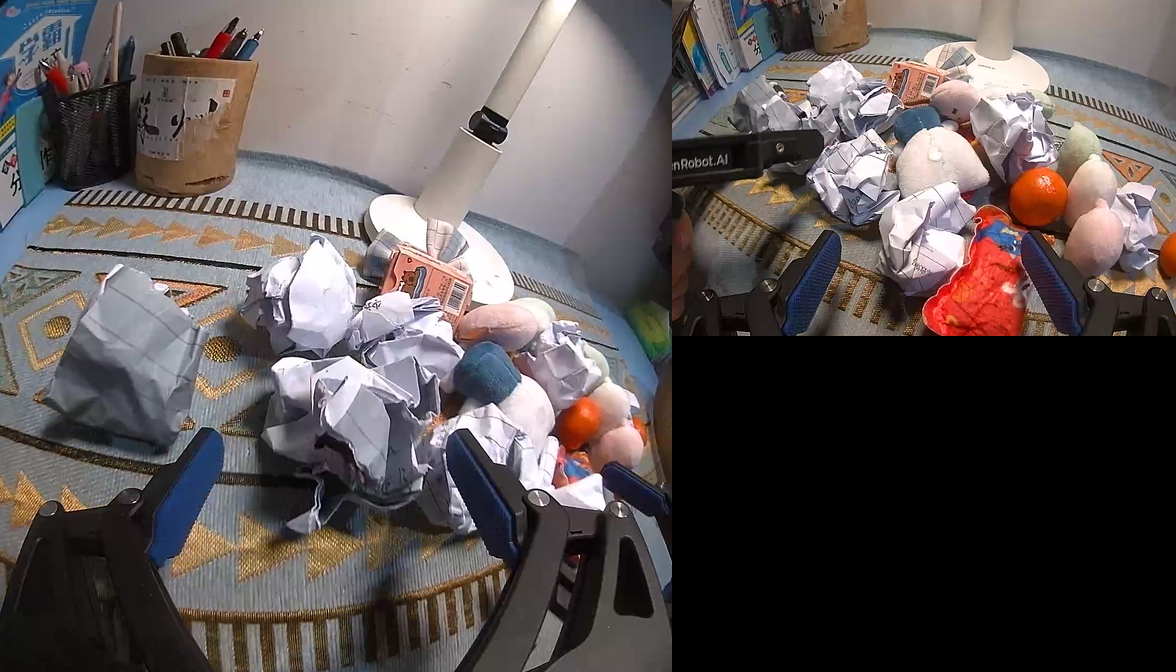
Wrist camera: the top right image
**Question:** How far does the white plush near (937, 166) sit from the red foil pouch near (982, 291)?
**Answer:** About 7.9 centimeters

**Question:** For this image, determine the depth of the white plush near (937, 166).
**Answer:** About 15.4 centimeters

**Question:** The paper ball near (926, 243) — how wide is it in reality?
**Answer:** About 4.8 centimeters

